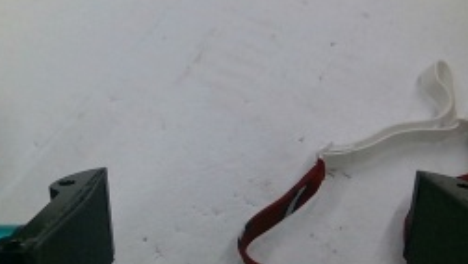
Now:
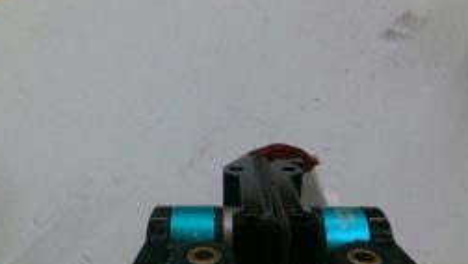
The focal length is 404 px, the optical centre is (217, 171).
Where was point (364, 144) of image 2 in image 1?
[374, 34]
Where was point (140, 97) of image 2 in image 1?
[130, 8]
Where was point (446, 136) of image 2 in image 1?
[466, 18]
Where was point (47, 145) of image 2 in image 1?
[39, 68]
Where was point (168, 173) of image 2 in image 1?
[164, 84]
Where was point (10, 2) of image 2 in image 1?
out of view
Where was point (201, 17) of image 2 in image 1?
out of view
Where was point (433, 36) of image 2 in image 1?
out of view
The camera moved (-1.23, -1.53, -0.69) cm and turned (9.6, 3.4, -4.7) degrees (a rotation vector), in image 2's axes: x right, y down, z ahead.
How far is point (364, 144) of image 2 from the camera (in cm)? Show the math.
In image 1: (374, 34)
Lens distortion: small
Without the rotation = (374, 34) rotated by (-9.6, -3.4, 4.7) degrees = (349, 119)
Disparity in y = 119 - 144 = -25 px
Pixels from centre = 119 - 171 = -52 px
Depth = (focal length · move down - pixels from centre · move ahead) / disparity = (404 · (-1.53) - (-52) · (-0.69)) / (-25) = (-618.12 - 35.88) / (-25) = -654 / (-25) = 26.2 cm
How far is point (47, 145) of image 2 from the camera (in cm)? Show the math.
In image 1: (39, 68)
Lens distortion: small
Without the rotation = (39, 68) rotated by (-9.6, -3.4, 4.7) degrees = (22, 121)
Disparity in x = 22 - 47 = -25 px
Pixels from centre = 22 - 217 = -195 px
Depth = (focal length · move right - pixels from centre · move ahead) / disparity = (404 · (-1.23) - (-195) · (-0.69)) / (-25) = (-496.92 - 134.55) / (-25) = -631.47 / (-25) = 25.3 cm
